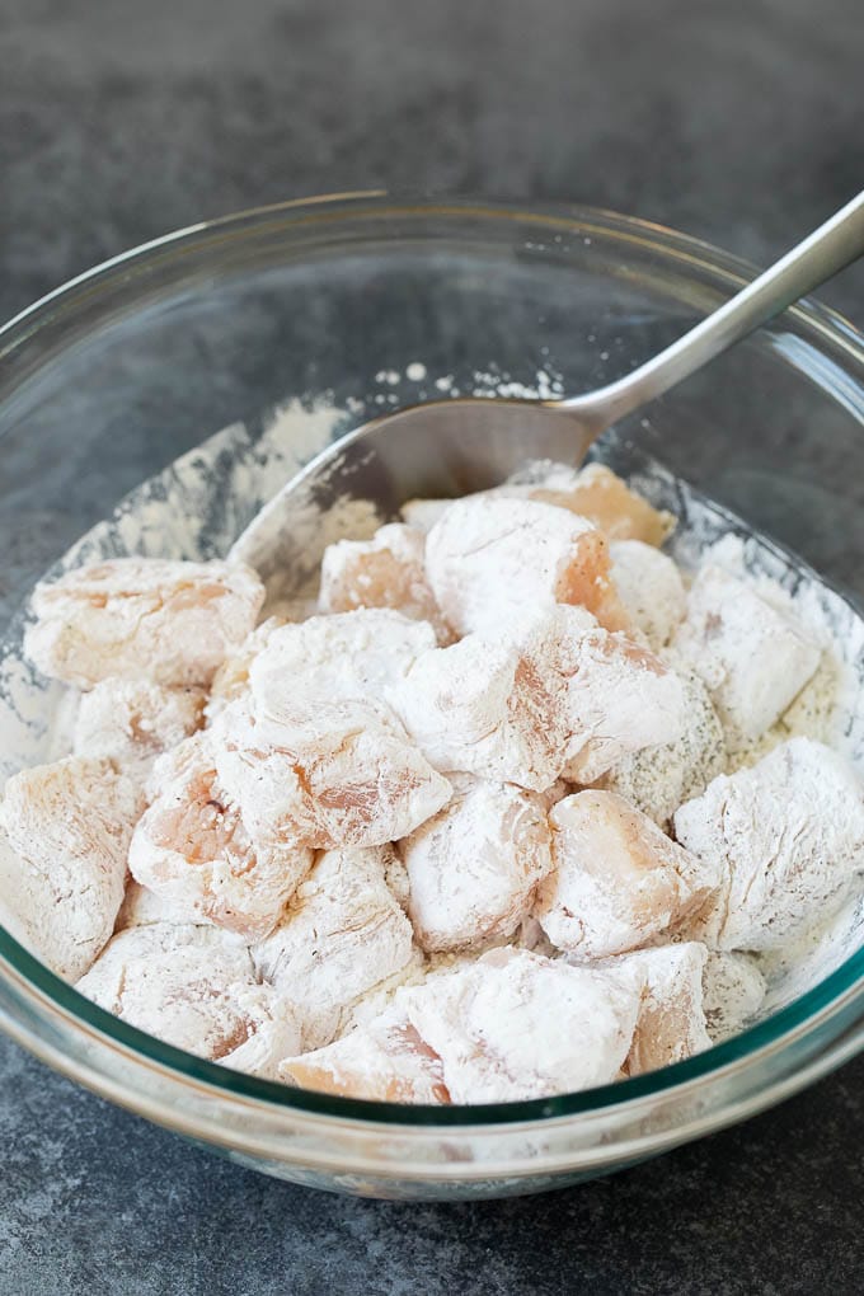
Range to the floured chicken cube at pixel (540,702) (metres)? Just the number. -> 0.42
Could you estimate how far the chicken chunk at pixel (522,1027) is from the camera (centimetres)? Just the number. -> 38
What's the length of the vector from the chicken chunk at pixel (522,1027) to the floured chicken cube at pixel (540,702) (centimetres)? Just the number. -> 7
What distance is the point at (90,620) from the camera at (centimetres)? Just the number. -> 46
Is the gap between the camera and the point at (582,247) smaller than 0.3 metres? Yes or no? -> No.
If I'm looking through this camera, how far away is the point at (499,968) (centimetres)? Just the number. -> 40
